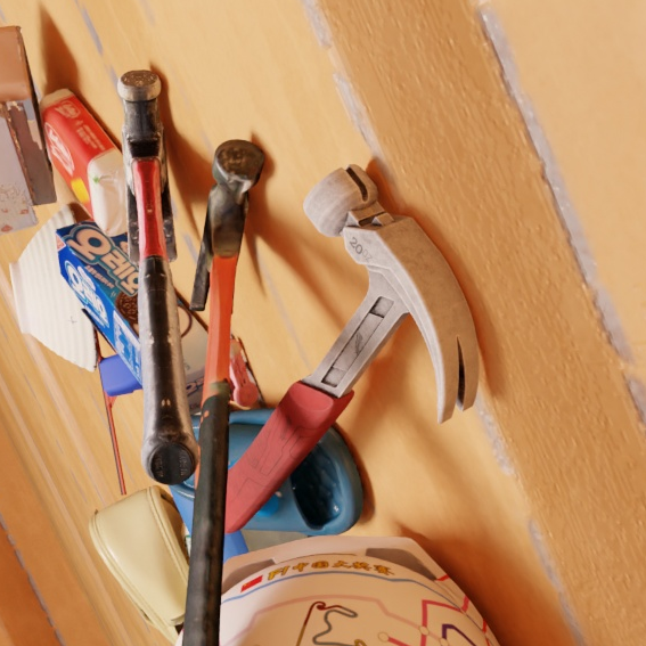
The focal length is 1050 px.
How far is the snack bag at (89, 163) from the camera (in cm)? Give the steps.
Edge pixels: (40, 102), (127, 223)
Real size across the view ≈ 12.8 cm
Apparent size = √((127 − 40)² + (223 − 102)²) = 149 px
Distance = focal length × real size ÷ apparent size = 1050 × 12.8 ÷ 149 = 90.2 cm
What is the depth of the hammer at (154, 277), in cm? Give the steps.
Edge pixels: (144, 70), (170, 484)
Real size across the view ≈ 25.7 cm
Apparent size = √((170 − 144)² + (484 − 70)²) = 415 px
Distance = focal length × real size ÷ apparent size = 1050 × 25.7 ÷ 415 = 65.0 cm
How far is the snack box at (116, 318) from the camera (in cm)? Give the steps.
Edge pixels: (58, 229), (196, 407)
Real size across the view ≈ 19.8 cm
Apparent size = √((196 − 58)² + (407 − 229)²) = 225 px
Distance = focal length × real size ÷ apparent size = 1050 × 19.8 ÷ 225 = 92.4 cm
